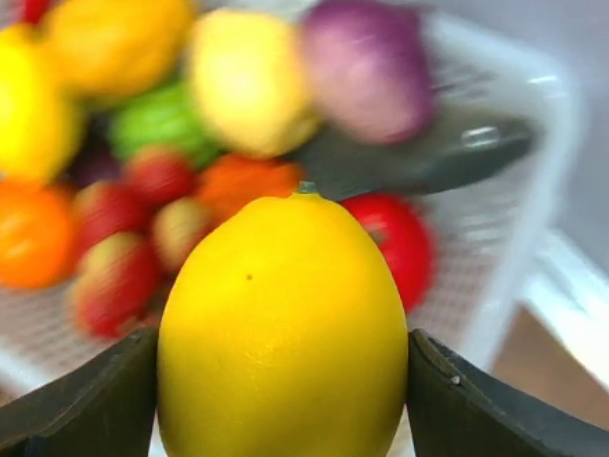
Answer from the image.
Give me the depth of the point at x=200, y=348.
Estimated at 11.7 cm.

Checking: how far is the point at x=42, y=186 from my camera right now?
Depth: 33.7 cm.

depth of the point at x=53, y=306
I'd say 35.4 cm.

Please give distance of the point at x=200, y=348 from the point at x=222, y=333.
Roughly 0.6 cm.

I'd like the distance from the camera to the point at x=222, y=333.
I'd say 11.5 cm.

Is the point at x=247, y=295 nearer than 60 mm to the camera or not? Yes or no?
No.

